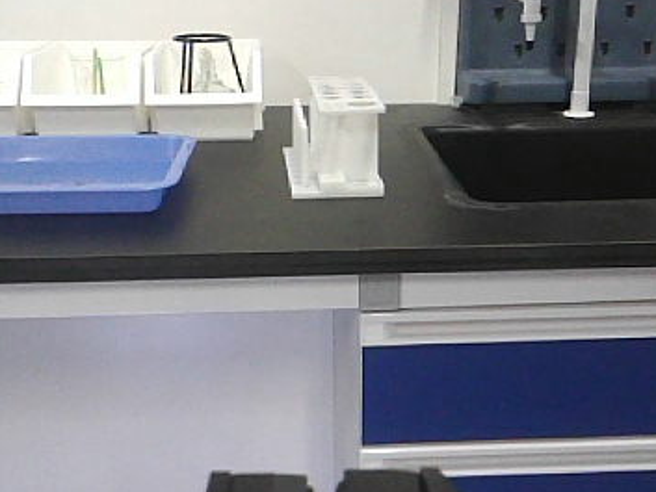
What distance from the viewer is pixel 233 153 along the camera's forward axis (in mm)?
1169

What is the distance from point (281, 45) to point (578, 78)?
46.2 cm

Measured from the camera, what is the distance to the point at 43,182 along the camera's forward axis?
107.3cm

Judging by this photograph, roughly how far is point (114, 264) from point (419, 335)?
0.938 feet

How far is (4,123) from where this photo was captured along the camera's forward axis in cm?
123.3

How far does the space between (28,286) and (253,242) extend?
20.2cm

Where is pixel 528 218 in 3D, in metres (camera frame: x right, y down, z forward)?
(0.193, -0.026, 0.892)

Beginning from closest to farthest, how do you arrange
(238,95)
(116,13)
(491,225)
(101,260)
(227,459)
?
(101,260) < (491,225) < (238,95) < (227,459) < (116,13)

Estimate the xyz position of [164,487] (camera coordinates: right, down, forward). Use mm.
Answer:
(-235, 347, 1301)

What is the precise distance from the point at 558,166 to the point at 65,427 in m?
0.79

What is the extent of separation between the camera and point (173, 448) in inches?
50.49

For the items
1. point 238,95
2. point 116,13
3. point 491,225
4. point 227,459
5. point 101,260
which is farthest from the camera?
point 116,13

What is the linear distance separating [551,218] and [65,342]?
67.6cm

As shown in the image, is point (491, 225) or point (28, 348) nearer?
point (491, 225)

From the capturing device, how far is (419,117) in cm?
138.2

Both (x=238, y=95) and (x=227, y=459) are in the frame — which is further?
(x=227, y=459)

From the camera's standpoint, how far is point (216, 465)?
4.310 feet

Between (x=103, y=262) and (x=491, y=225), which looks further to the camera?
(x=491, y=225)

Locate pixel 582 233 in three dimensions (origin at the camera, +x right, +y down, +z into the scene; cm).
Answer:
(23.3, -1.1, 84.8)

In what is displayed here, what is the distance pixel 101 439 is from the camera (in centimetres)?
127.3

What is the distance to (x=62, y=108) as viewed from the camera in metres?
1.22

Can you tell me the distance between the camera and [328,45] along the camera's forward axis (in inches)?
58.51

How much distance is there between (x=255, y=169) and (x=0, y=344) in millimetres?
437
